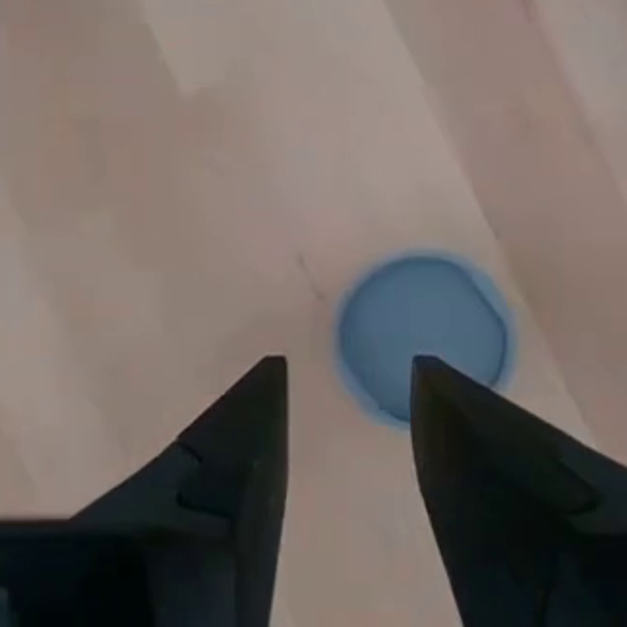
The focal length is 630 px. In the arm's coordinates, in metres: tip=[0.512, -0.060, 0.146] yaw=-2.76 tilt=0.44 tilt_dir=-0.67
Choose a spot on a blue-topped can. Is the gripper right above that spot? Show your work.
Blue-topped can: at (424, 333)
Spot straight below the gripper: (392, 331)
Offset right in the picture: about 0.012 m
Offset up in the picture: about -0.002 m
Picture right, in the arm's axes = (cos(yaw), sin(yaw)) = (cos(-2.76), sin(-2.76)) = (-0.928, -0.372)
Picture up, in the arm's axes = (-sin(yaw), cos(yaw)) = (0.372, -0.928)
Move = offset right * picture right + offset up * picture up = 0.012 * (-0.928, -0.372) + (-0.002) * (0.372, -0.928) = (-0.012, -0.003) m
Goal = tip + move = (0.512, -0.060) + (-0.012, -0.003) = (0.500, -0.063) m
Length of the move = sqrt((-0.012)^2 + (-0.003)^2) = 0.012 m
Lined up (within 0.02 m)? 0.012 < 0.02, so yes
